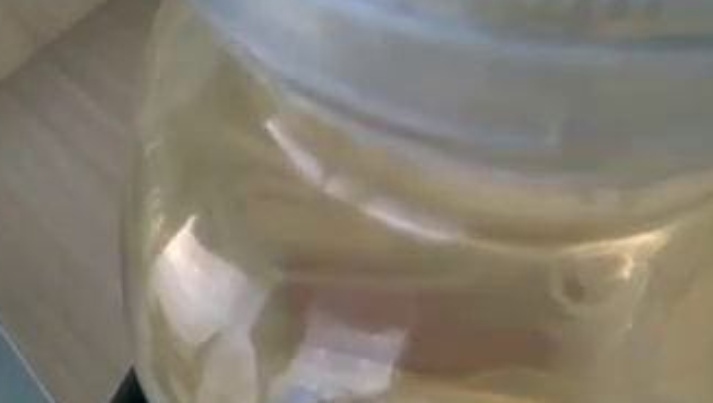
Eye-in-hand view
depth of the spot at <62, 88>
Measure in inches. About 21.2 inches from the camera.
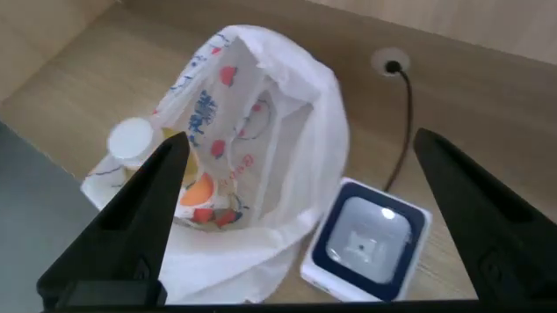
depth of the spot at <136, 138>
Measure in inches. About 8.5 inches from the camera.
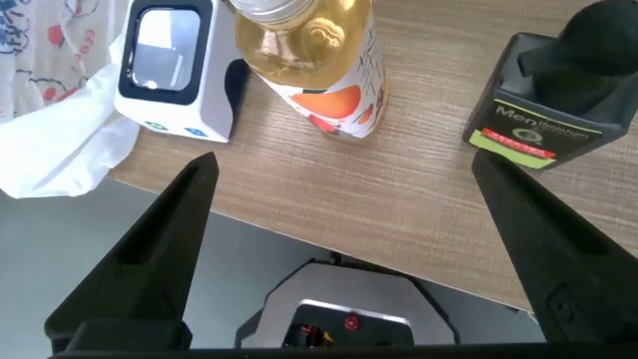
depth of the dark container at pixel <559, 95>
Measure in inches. About 5.6 inches from the camera.
